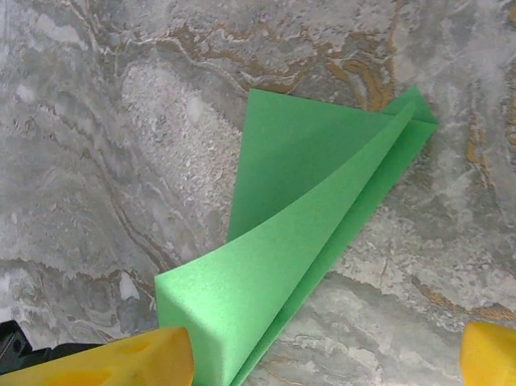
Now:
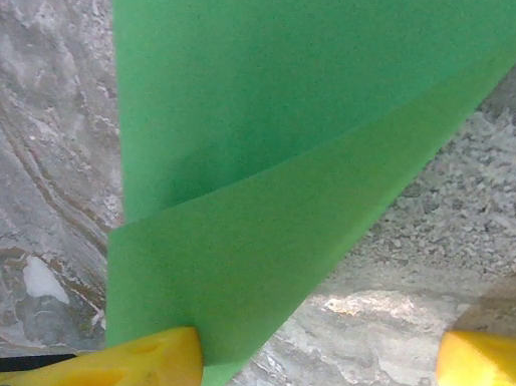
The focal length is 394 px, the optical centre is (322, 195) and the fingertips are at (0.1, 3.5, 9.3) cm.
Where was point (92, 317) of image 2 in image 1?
[149, 304]
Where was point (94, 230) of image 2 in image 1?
[156, 254]
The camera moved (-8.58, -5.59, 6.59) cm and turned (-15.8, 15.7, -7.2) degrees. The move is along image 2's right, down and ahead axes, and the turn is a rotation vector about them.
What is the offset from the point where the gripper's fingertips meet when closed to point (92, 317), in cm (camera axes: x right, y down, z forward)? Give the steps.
Same point in image 1: (149, 304)
Lens distortion: small
Corrected for the turn = (149, 304) rotated by (15.8, -15.7, 7.2) degrees = (-1, 169)
Shift in y = 169 − 317 = -148 px
Pixels from centre = 169 − 195 = -26 px
Depth = (focal length × move down − pixels from centre × move ahead) / shift = (394 × (-5.59) − (-26) × 6.59) / (-148) = (-2202.46 − (-171.34)) / (-148) = -2031.12 / (-148) = 13.7 cm
Right of the camera = (x − centre x) × depth / focal length = (92 − 322) × 13.7 / 394 = -8.0 cm
Down from the camera = (y − centre y) × depth / focal length = (317 − 195) × 13.7 / 394 = 4.2 cm
Offset = (right, down, depth) − fingertips = (-8.0, 4.2, 13.7) − (0.1, 3.5, 9.3) = (-8.1, 0.7, 4.4) cm
Between the fingers? no
